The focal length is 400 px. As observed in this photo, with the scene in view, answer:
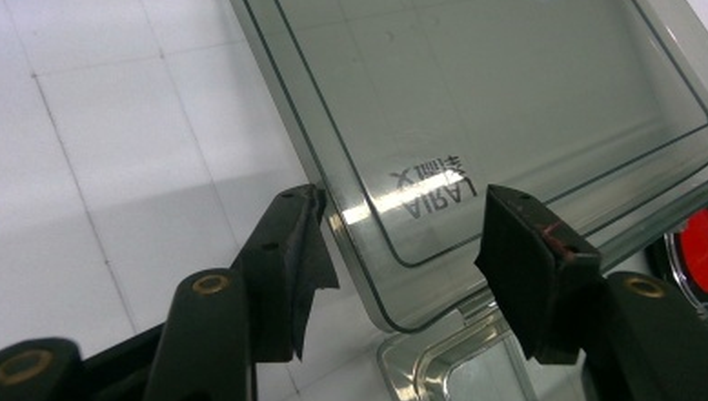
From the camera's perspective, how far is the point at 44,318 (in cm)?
9.3

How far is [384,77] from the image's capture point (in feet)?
0.449

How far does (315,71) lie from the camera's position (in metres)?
0.128

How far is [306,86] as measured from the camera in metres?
0.126

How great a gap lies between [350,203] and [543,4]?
136 mm

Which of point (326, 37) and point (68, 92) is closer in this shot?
point (68, 92)

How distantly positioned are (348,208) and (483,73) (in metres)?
0.082

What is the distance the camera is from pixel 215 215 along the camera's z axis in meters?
0.111

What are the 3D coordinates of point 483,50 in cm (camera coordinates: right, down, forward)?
(5.1, -6.0, 15.5)

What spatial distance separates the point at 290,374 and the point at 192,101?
82 mm

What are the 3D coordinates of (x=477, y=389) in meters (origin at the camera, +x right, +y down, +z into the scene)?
(0.041, 0.062, 0.129)

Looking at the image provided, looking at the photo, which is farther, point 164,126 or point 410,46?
point 410,46

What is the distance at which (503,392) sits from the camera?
0.133m

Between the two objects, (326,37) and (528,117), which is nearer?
(326,37)

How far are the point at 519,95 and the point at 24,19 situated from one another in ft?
0.521

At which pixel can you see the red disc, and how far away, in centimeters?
(703, 254), 16.8 centimeters

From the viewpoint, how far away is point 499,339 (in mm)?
131

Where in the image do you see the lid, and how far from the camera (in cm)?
(485, 90), 15.0 cm

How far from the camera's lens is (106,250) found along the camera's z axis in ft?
0.327
